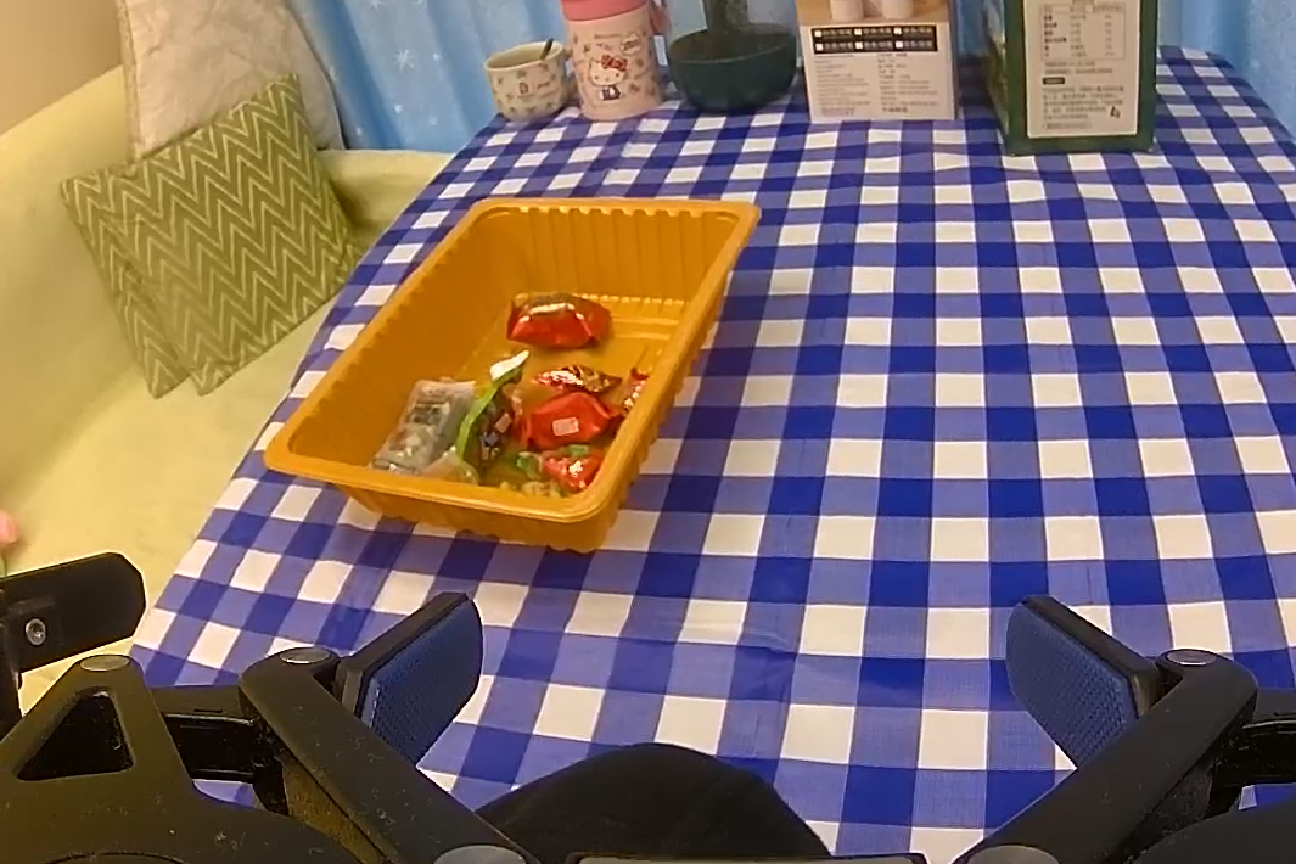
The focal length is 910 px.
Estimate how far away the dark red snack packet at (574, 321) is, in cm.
60.4
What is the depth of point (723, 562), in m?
0.442
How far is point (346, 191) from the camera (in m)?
1.409
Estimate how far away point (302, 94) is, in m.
1.374
